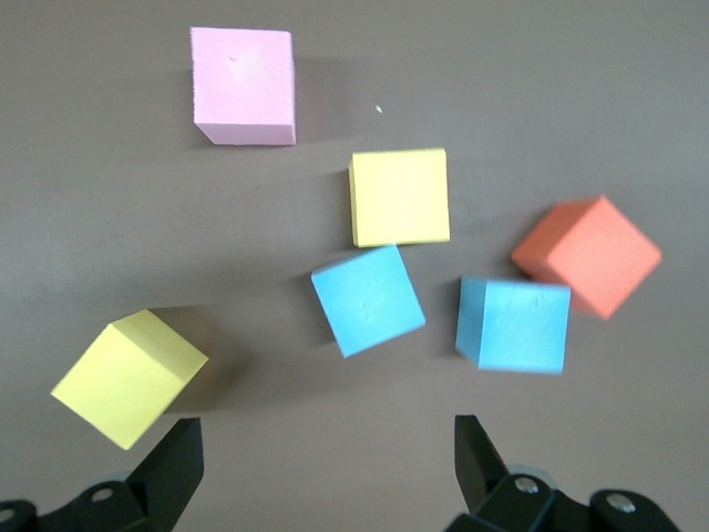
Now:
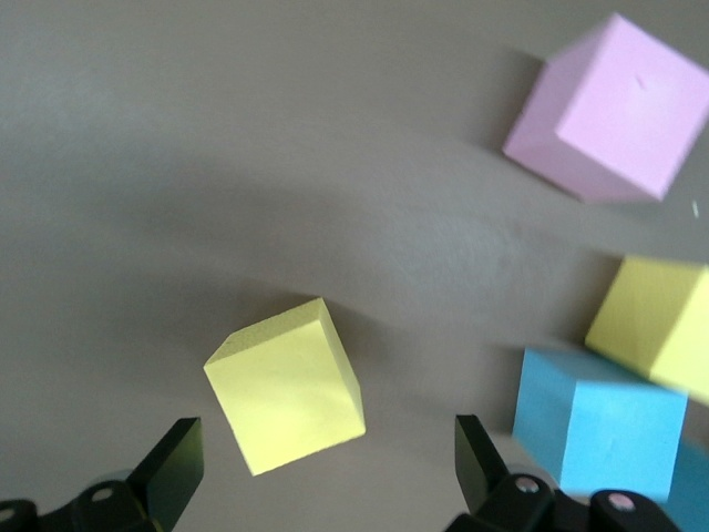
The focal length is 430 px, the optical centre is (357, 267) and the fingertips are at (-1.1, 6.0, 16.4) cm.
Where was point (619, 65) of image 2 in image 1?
[211, 56]
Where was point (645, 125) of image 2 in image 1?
[254, 84]
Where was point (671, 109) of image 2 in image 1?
[265, 64]
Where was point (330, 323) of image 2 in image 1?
[151, 322]
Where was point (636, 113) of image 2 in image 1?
[243, 80]
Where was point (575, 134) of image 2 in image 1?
[207, 116]
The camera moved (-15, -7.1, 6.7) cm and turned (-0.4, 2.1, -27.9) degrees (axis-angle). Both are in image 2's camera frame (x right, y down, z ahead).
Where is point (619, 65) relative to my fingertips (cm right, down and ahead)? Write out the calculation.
Match in image 1: (211, 56)
Lens distortion: small
With the camera's turn undone = (211, 56) rotated by (0.4, -2.1, 27.9) degrees = (312, 2)
Parallax in x = 312 - 619 = -307 px
Pixels from centre = 312 - 357 = -45 px
Depth = (focal length × move right - pixels from centre × move ahead) / parallax = (430 × (-15) - (-45) × 6.7) / (-307) = (-6450 - (-301.5)) / (-307) = -6148.5 / (-307) = 20.0 cm
Right of the camera ≈ 12.4 cm
Down from the camera ≈ -9.5 cm
Offset = (right, down, depth) - fingertips = (12.4, -9.5, 20.0) - (-1.1, 6.0, 16.4) = (13.5, -15.5, 3.6) cm
Between the fingers? no
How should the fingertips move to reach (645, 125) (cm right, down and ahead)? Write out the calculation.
Match in image 1: (254, 84)
Lens distortion: small
With the camera's turn undone = (254, 84) rotated by (0.4, -2.1, 27.9) degrees = (337, 49)
Parallax in x = 337 - 645 = -308 px
Pixels from centre = 337 - 357 = -20 px
Depth = (focal length × move right - pixels from centre × move ahead) / parallax = (430 × (-15) - (-20) × 6.7) / (-308) = (-6450 - (-134)) / (-308) = -6316 / (-308) = 20.5 cm
Right of the camera ≈ 13.9 cm
Down from the camera ≈ -6.9 cm
Offset = (right, down, depth) - fingertips = (13.9, -6.9, 20.5) - (-1.1, 6.0, 16.4) = (15.0, -12.9, 4.1) cm
Between the fingers? no
